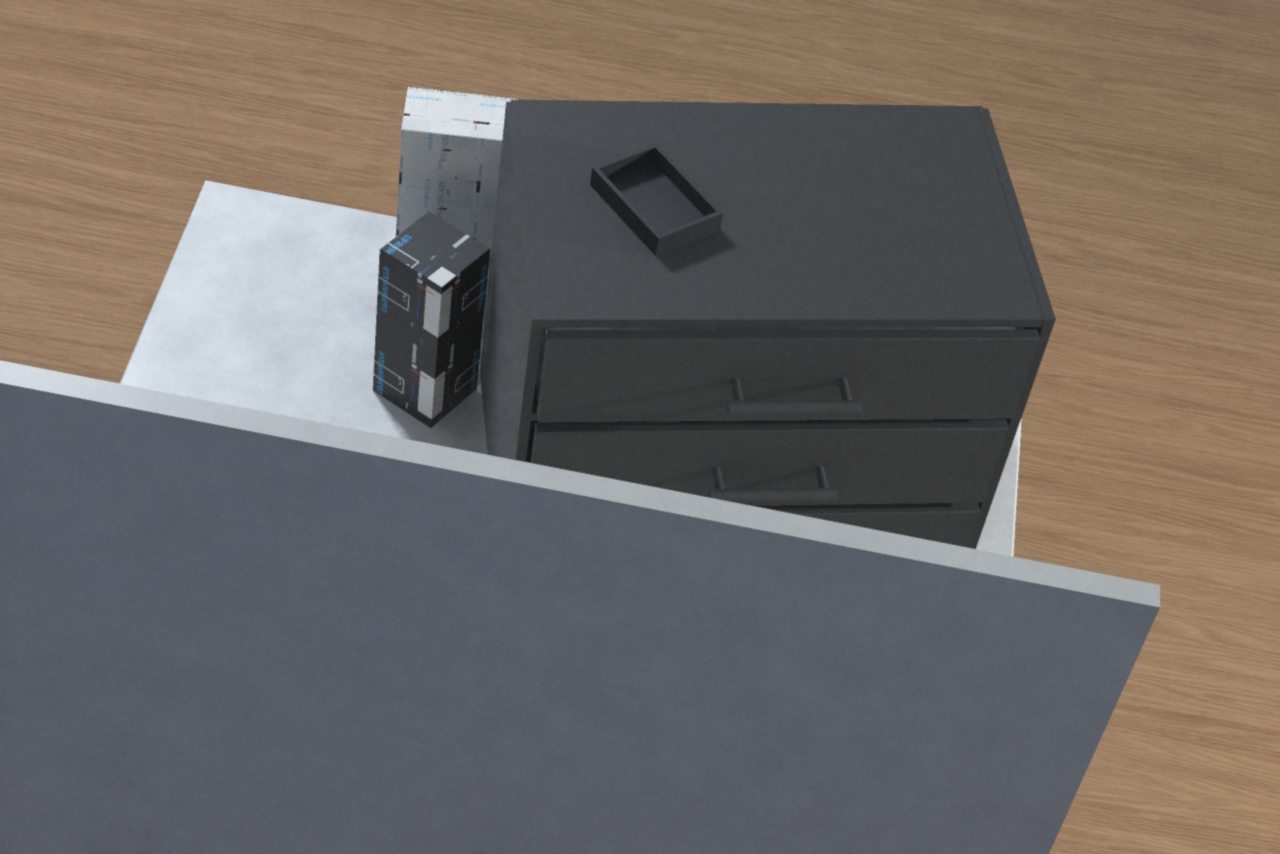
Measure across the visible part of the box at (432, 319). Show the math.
Real span ≈ 10.2 cm
Opposite edges: (376, 314), (482, 325)
Span in the image = √((482 - 376)² + (325 - 314)²) = 107 px
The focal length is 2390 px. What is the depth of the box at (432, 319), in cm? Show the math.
Depth = focal length × real span / span in the image = 2390 × 10.2 / 107 = 227.8 cm
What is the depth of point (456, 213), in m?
2.342
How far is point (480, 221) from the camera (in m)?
2.348
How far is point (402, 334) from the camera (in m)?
2.256
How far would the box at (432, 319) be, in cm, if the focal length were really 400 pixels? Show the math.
Depth = focal length × real span / span in the image = 400 × 10.2 / 107 = 38.1 cm
